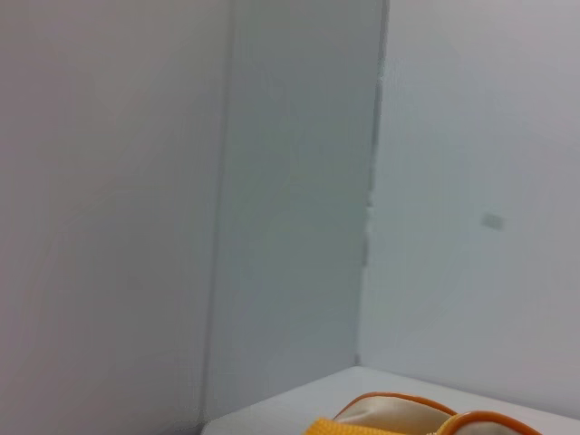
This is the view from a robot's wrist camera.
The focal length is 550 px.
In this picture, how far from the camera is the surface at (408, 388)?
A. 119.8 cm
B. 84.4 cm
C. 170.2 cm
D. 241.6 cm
B.

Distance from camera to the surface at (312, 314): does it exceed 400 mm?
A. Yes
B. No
A.

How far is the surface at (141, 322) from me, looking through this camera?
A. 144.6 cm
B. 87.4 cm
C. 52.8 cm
C.

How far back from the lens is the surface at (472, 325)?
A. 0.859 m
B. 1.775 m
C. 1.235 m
A.

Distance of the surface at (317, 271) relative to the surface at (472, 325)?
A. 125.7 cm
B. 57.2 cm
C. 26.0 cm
C.

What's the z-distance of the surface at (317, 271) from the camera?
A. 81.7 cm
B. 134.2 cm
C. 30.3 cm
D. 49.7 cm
A.

